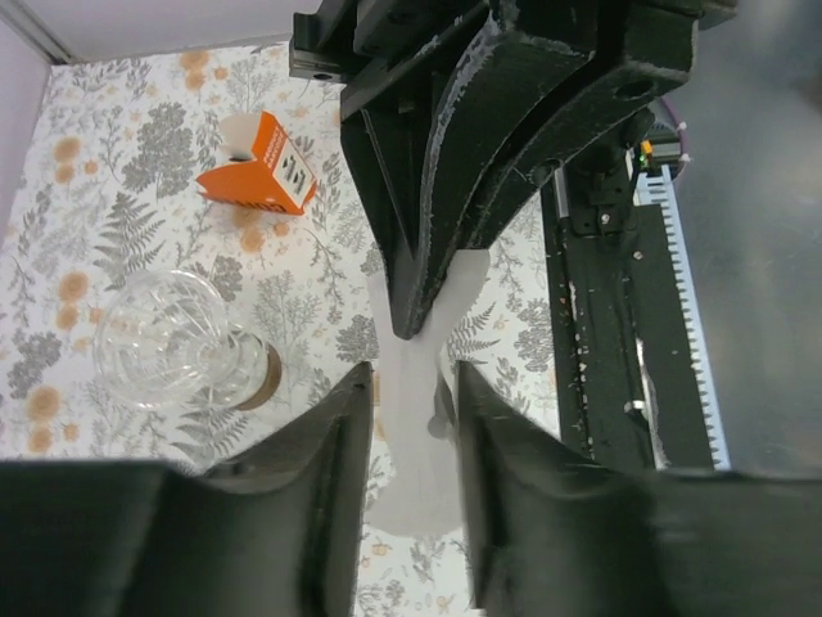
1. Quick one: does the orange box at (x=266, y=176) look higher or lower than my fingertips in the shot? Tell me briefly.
The orange box at (x=266, y=176) is higher in the shot.
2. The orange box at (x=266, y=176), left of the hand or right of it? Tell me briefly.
Left, that's it.
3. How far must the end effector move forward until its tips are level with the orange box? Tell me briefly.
Still 370 mm.
